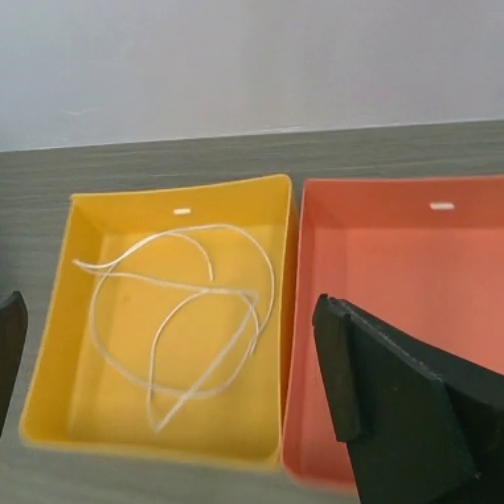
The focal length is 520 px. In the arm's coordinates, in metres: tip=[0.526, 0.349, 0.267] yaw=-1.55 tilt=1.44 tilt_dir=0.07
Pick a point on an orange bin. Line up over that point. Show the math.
Orange bin: at (482, 265)
Going straight down, the gripper lands at: (285, 444)
Error right in the picture: about 0.142 m
Error up in the picture: about 0.121 m
Picture right, in the arm's axes = (cos(yaw), sin(yaw)) = (cos(-1.55), sin(-1.55)) = (0.021, -1.000)
Picture up, in the arm's axes = (-sin(yaw), cos(yaw)) = (1.000, 0.021)
Move = error right * picture right + error up * picture up = 0.142 * (0.021, -1.000) + 0.121 * (1.000, 0.021) = (0.124, -0.139) m
New position = tip + move = (0.526, 0.349) + (0.124, -0.139) = (0.650, 0.210) m
Length of the move = sqrt(0.124^2 + (-0.139)^2) = 0.186 m
Lined up before moving (within 0.02 m)? 0.186 >= 0.02, so no
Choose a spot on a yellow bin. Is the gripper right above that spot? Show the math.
Yellow bin: at (85, 406)
Going straight down, the gripper lands at: (285, 444)
Error right in the picture: about -0.163 m
Error up in the picture: about 0.049 m
Picture right, in the arm's axes = (cos(yaw), sin(yaw)) = (cos(-1.55), sin(-1.55)) = (0.021, -1.000)
Picture up, in the arm's axes = (-sin(yaw), cos(yaw)) = (1.000, 0.021)
Move = error right * picture right + error up * picture up = -0.163 * (0.021, -1.000) + 0.049 * (1.000, 0.021) = (0.046, 0.164) m
New position = tip + move = (0.526, 0.349) + (0.046, 0.164) = (0.572, 0.513) m
Length of the move = sqrt(0.046^2 + 0.164^2) = 0.170 m
Lined up (within 0.02 m)? 0.170 >= 0.02, so no
